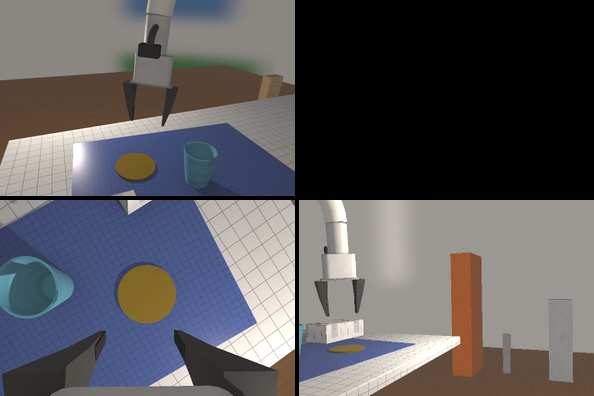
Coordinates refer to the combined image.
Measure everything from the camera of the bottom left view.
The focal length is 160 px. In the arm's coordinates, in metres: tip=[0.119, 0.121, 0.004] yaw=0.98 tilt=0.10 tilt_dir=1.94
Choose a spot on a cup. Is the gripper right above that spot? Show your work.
Cup: at (30, 287)
Spot straight below the gripper: (136, 316)
Error right in the picture ~ -0.150 m
Error up in the picture ~ 0.051 m
Picture right, in the arm's axes = (cos(yaw), sin(yaw)) = (cos(0.98), sin(0.98)) = (0.557, 0.830)
Picture up, in the arm's axes = (-sin(yaw), cos(yaw)) = (-0.830, 0.557)
Move = error right * picture right + error up * picture up = -0.150 * (0.557, 0.830) + 0.051 * (-0.830, 0.557) = (-0.126, -0.096) m
Goal = tip + move = (0.119, 0.121) + (-0.126, -0.096) = (-0.007, 0.025) m
Distance to move = sqrt((-0.126)**2 + (-0.096)**2) = 0.158 m
Lined up (within 0.02 m)? 0.158 >= 0.02, so no
